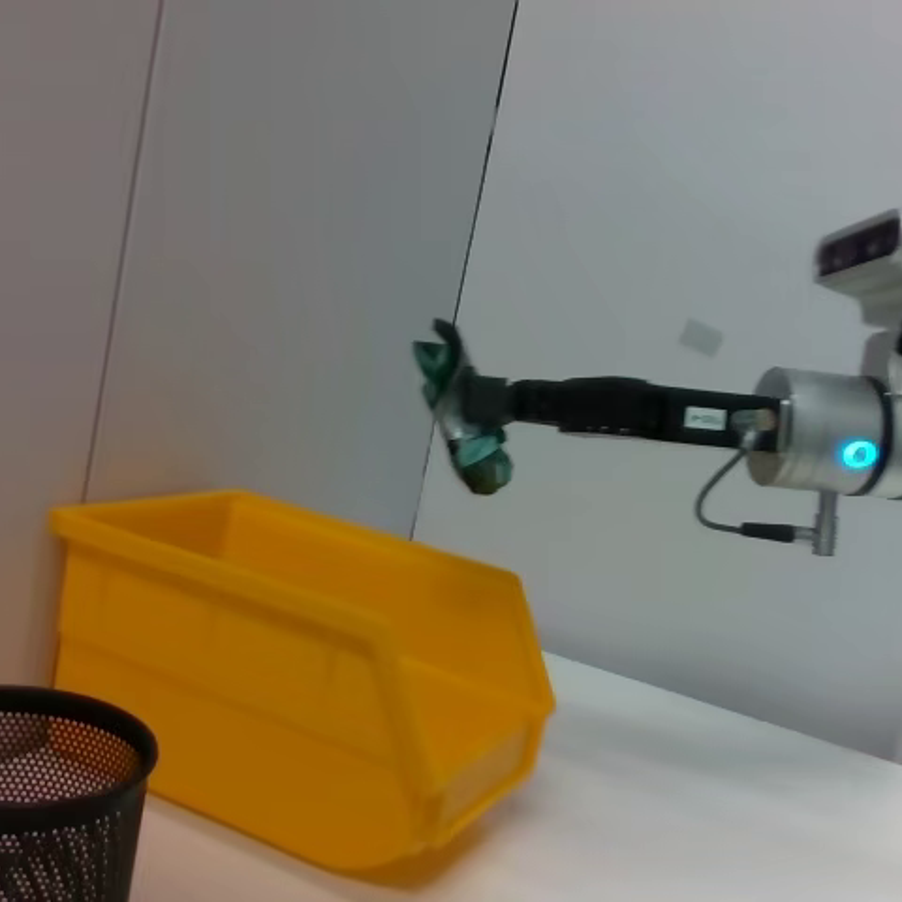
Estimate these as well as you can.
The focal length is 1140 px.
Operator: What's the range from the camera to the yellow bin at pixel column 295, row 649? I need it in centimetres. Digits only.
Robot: 48.5
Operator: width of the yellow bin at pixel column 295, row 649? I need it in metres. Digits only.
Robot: 0.238
